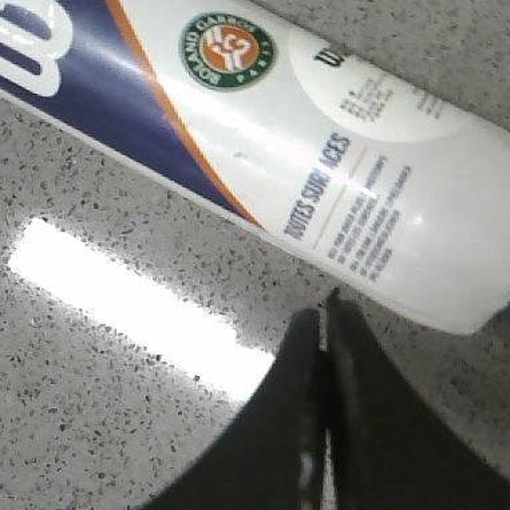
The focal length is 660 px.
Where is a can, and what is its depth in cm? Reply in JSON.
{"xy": [366, 176], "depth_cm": 19.8}
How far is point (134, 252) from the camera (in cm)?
27.2
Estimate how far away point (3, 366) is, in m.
0.268
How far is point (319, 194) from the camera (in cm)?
20.0
